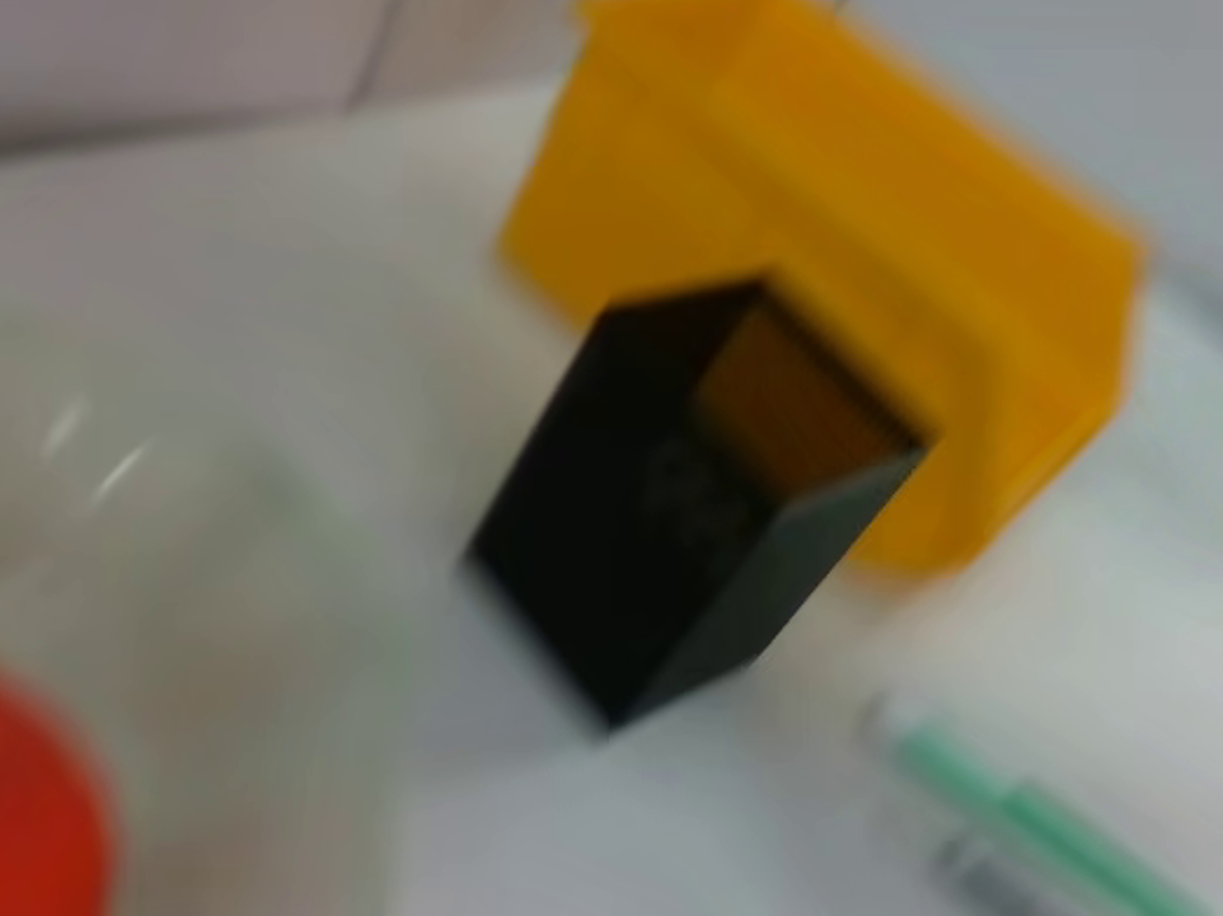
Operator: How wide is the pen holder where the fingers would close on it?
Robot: ~0.118 m
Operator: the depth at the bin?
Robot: ~0.581 m
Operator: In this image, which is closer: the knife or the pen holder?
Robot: the pen holder
